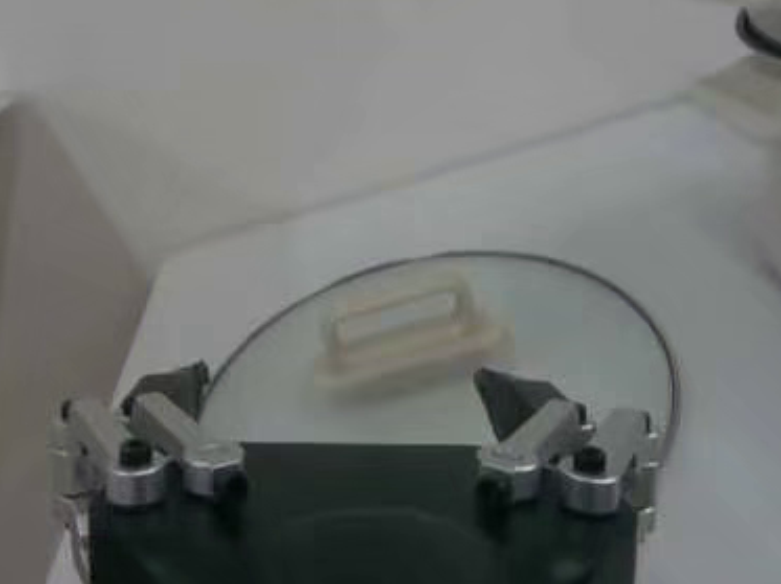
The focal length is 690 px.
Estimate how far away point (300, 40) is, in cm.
61.2
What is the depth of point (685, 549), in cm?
27.4
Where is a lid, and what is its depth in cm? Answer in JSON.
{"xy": [352, 369], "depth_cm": 38.8}
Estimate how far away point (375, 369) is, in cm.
38.3
